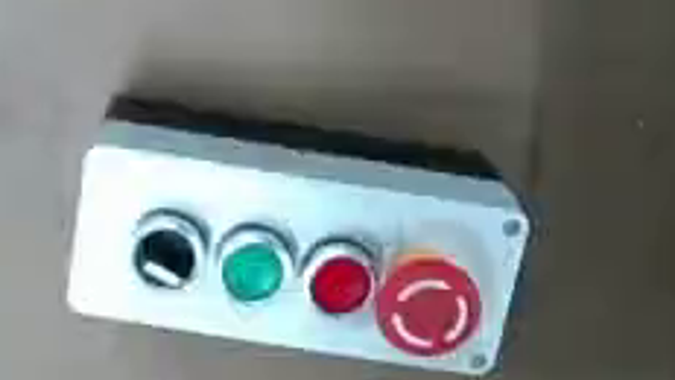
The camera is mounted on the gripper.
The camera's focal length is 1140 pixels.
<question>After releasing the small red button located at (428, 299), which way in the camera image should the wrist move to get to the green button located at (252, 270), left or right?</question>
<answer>left</answer>
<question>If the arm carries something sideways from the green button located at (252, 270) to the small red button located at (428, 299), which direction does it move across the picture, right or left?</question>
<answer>right</answer>
